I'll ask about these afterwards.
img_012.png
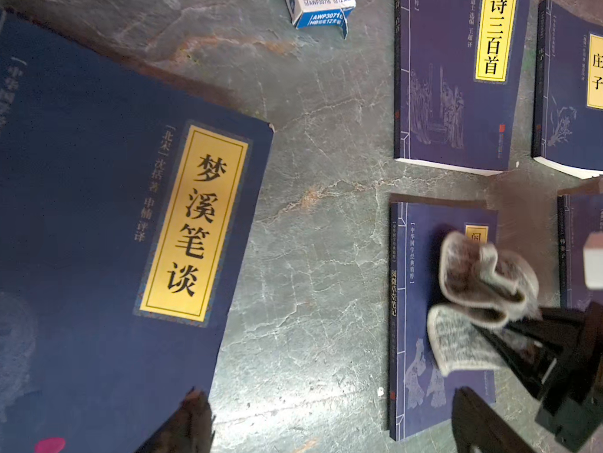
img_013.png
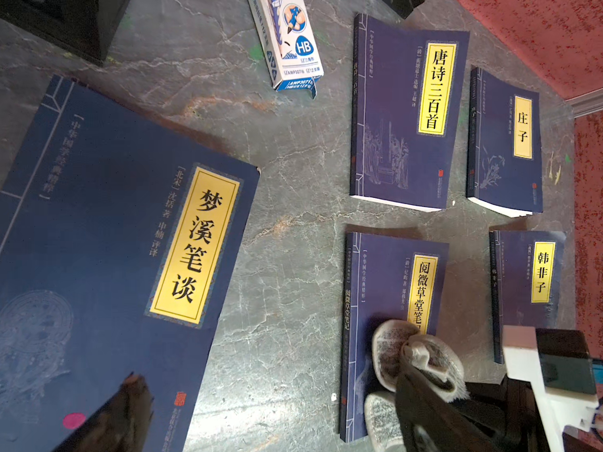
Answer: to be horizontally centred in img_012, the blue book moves left.
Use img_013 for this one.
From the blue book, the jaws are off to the right as seen in the photo.
